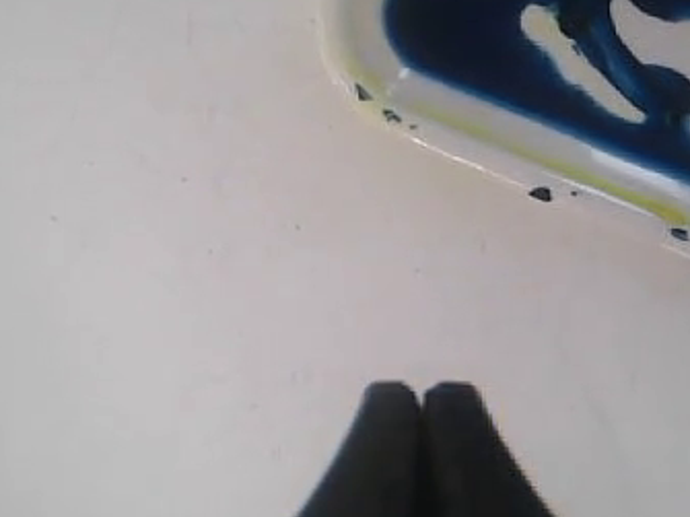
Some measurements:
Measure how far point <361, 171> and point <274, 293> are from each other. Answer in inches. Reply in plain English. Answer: Point <361, 171> and point <274, 293> are 1.5 inches apart.
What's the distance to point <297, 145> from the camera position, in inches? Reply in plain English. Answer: The distance between the lens and point <297, 145> is 9.8 inches.
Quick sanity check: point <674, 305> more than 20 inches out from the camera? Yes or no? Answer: no
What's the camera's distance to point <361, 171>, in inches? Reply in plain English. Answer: Relative to the camera, point <361, 171> sits at a depth of 9.8 inches.
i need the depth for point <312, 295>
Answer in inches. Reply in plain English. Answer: The z-distance from the camera to point <312, 295> is 10.1 inches.
